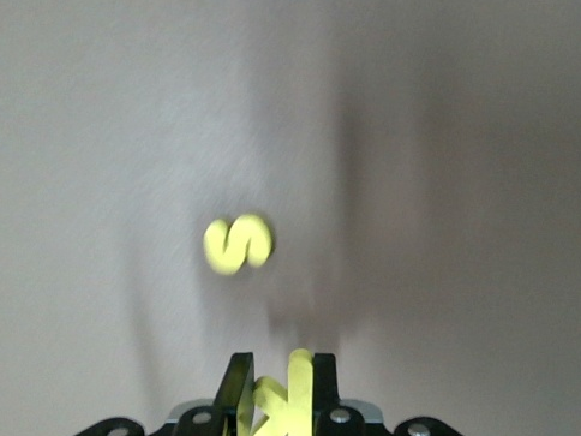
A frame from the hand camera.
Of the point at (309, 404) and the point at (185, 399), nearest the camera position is the point at (309, 404).
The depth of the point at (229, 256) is 0.18 m.
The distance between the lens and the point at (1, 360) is 0.20 m.
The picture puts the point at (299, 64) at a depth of 0.18 m.
